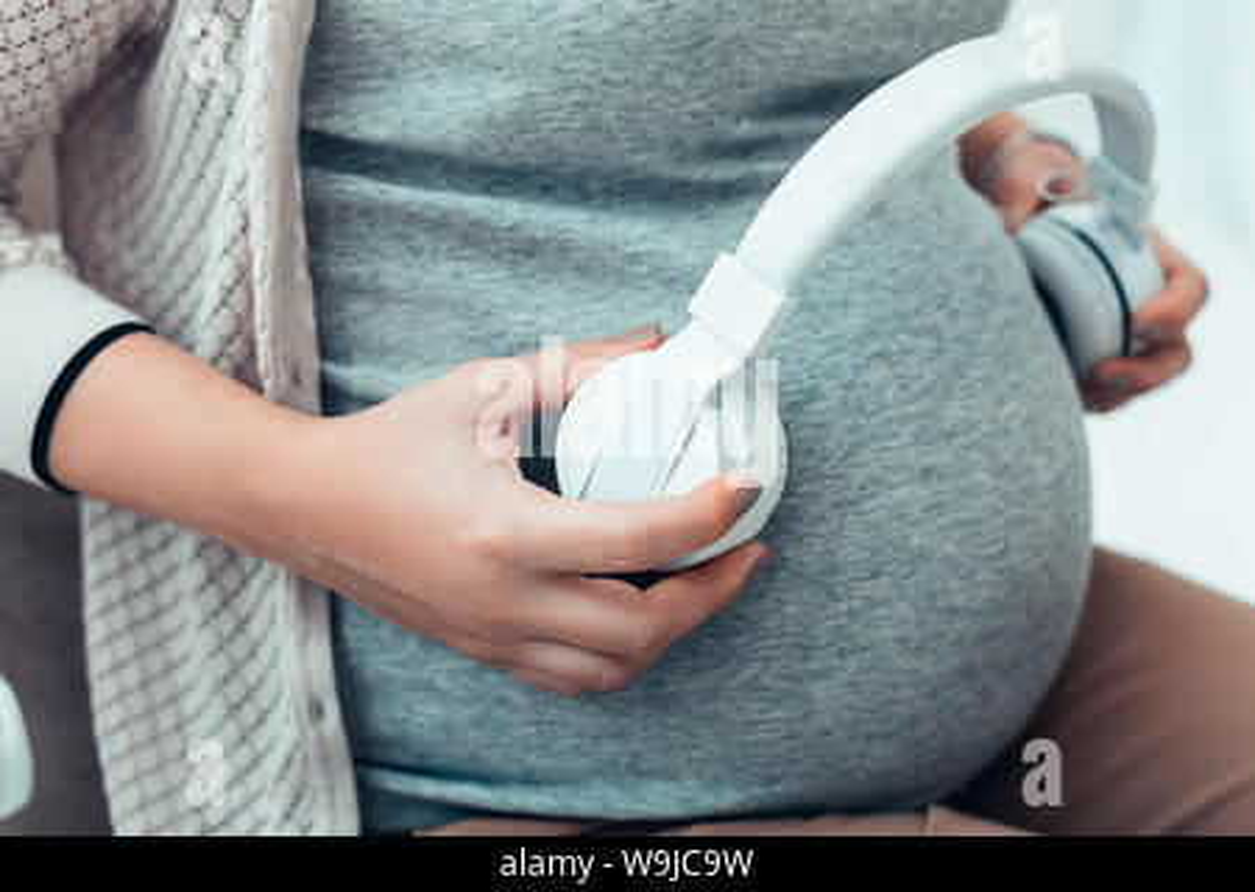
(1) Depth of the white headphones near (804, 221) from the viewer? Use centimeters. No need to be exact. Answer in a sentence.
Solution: The white headphones near (804, 221) has a depth from the camera of 52cm.
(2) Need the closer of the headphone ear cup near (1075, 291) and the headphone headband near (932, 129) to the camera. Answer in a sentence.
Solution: Of the headphone ear cup near (1075, 291) and the headphone headband near (932, 129), nearest the camera position is the headphone headband.
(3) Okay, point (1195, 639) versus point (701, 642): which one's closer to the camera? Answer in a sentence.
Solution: Of point (1195, 639) and point (701, 642), the lower depth value goes to point (701, 642).
